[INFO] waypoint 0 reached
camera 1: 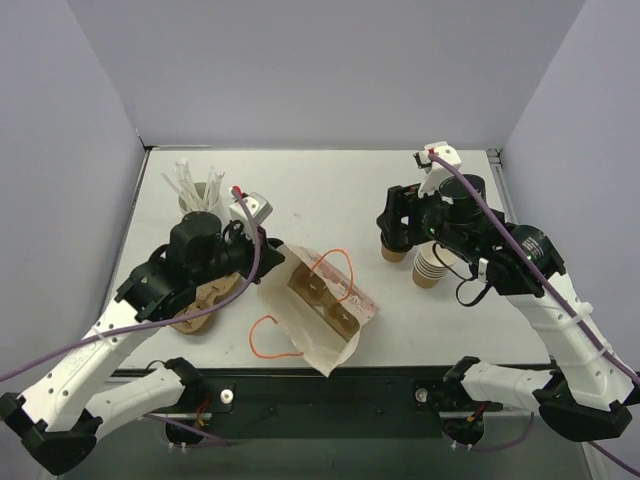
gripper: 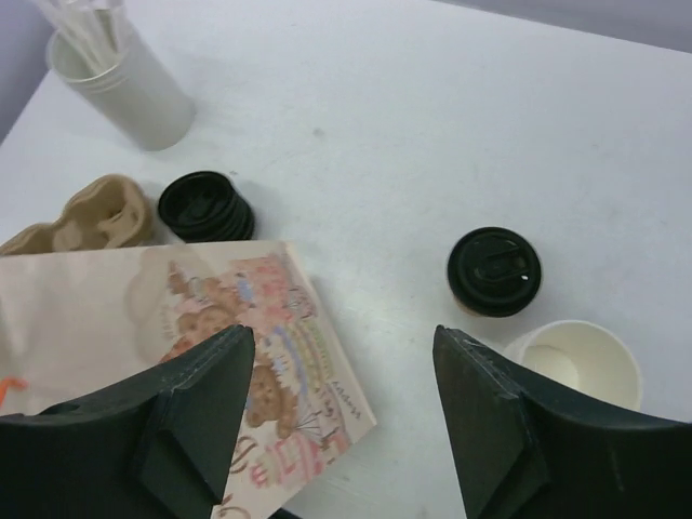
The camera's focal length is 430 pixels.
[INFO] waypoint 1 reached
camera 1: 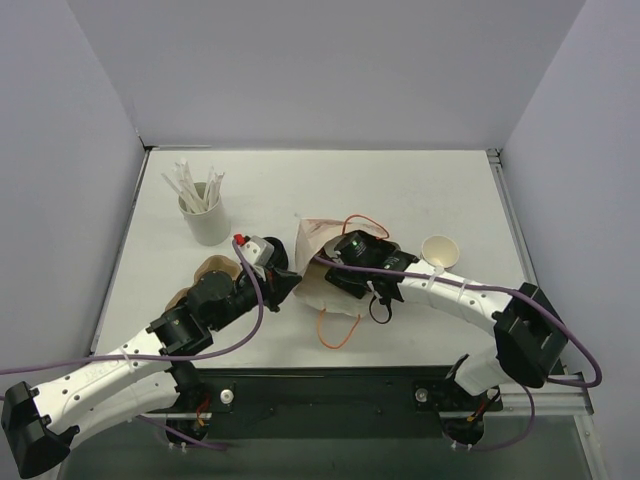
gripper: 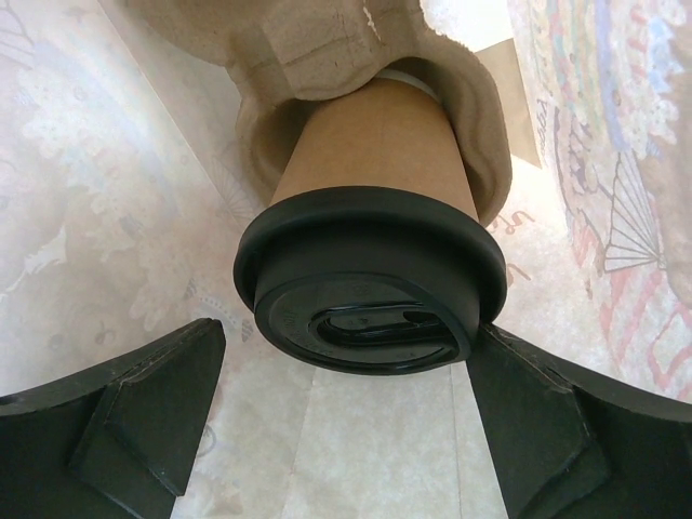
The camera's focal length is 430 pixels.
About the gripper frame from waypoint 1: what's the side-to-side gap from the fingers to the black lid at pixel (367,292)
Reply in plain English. 9 millimeters to the right to line up with the black lid at pixel (367,292).
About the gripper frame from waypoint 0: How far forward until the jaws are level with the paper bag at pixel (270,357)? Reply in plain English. Roughly 87 millimeters ahead of the tips.
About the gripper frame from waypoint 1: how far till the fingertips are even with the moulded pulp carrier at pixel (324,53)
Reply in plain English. That'd be 63 millimeters.
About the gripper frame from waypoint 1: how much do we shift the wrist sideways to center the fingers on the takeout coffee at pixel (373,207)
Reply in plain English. I'd say 10 millimeters to the right.
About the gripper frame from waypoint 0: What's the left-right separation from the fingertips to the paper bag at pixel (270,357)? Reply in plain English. 59 millimeters to the left.
